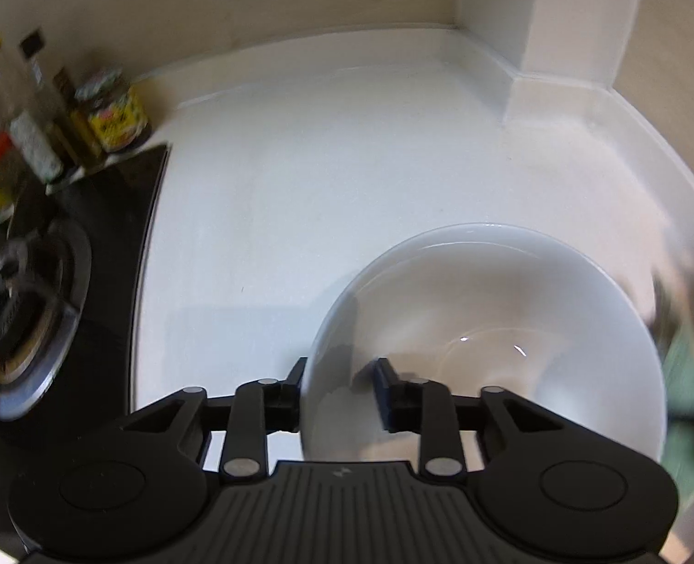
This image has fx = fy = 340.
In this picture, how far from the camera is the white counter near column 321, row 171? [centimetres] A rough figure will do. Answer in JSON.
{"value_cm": 27}

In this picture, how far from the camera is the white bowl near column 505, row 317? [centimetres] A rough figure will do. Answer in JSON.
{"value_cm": 17}

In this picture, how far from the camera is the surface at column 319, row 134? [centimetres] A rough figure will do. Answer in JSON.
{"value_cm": 30}

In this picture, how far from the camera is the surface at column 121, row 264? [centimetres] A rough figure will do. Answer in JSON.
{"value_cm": 23}

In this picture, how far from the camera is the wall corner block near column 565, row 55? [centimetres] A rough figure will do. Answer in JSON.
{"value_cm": 24}

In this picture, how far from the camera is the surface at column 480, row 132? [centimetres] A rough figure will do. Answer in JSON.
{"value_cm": 29}

